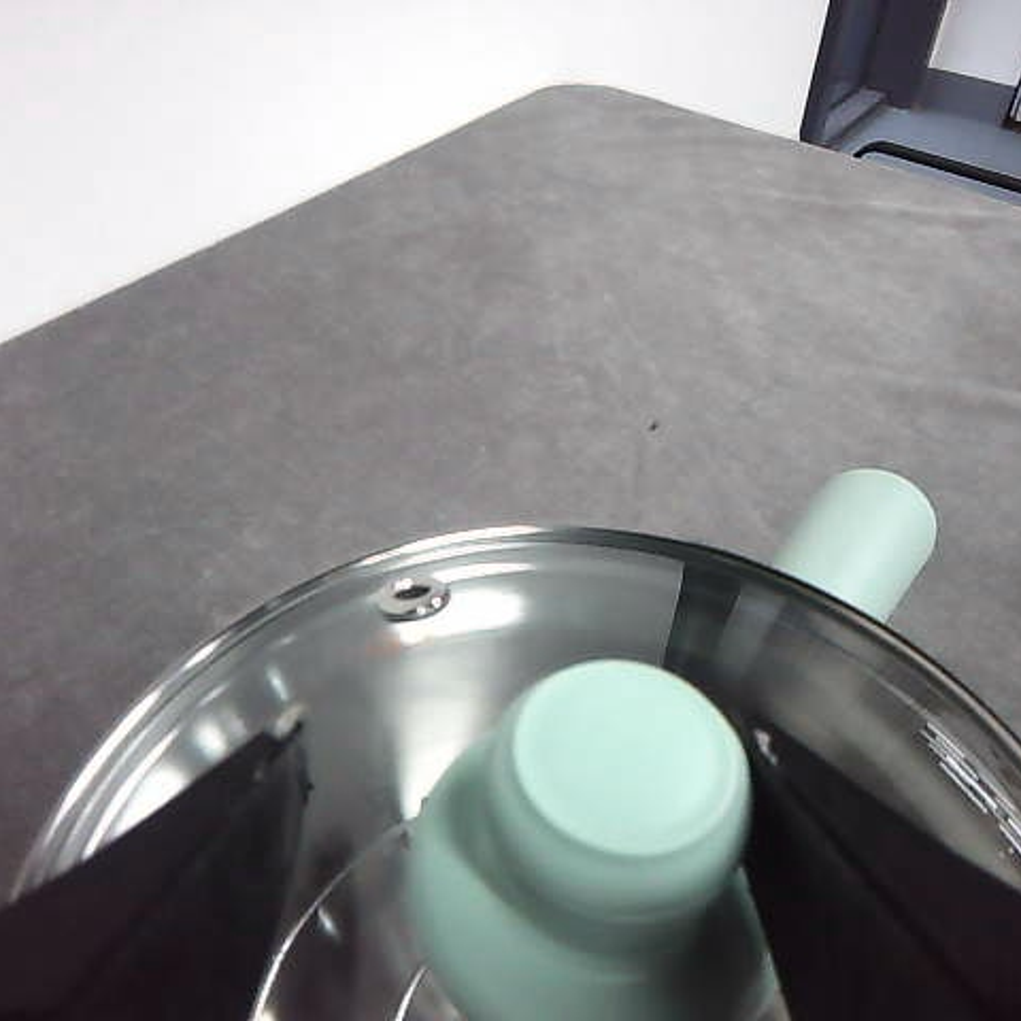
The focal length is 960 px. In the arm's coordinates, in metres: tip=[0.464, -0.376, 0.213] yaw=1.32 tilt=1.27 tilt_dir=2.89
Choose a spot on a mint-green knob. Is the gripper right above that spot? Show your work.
Mint-green knob: at (613, 788)
Where the gripper would land: (525, 743)
Offset right in the picture ≈ 0.010 m
Offset up in the picture ≈ -0.013 m
Picture right, in the arm's axes = (cos(yaw), sin(yaw)) = (cos(1.32), sin(1.32)) = (0.248, 0.969)
Picture up, in the arm's axes = (-sin(yaw), cos(yaw)) = (-0.969, 0.248)
Move = offset right * picture right + offset up * picture up = 0.010 * (0.248, 0.969) + (-0.013) * (-0.969, 0.248) = (0.015, 0.006) m
Target = tip + move = (0.464, -0.376) + (0.015, 0.006) = (0.479, -0.370) m
Length of the move = sqrt(0.015^2 + 0.006^2) = 0.016 m
Lined up (within 0.02 m)? 0.016 < 0.02, so yes
